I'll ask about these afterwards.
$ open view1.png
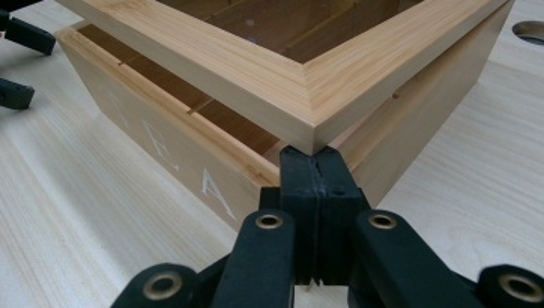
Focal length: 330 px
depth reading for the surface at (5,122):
28.8 centimetres
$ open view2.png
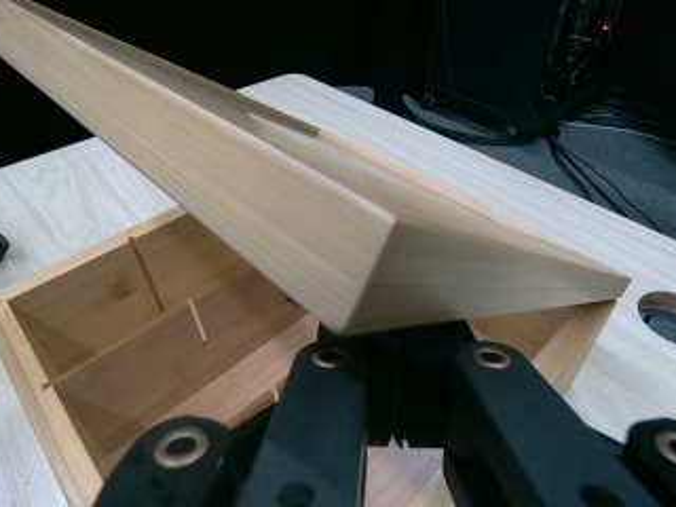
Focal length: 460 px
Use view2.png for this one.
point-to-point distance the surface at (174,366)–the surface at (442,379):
20.5 centimetres
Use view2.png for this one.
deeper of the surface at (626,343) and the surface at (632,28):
the surface at (632,28)
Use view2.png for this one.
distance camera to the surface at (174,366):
24.8 centimetres
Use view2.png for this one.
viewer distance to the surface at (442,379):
7.6 centimetres
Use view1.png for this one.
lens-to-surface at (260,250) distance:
6.2 centimetres
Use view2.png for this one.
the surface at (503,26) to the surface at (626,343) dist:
161.5 centimetres
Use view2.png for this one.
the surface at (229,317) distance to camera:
26.0 centimetres
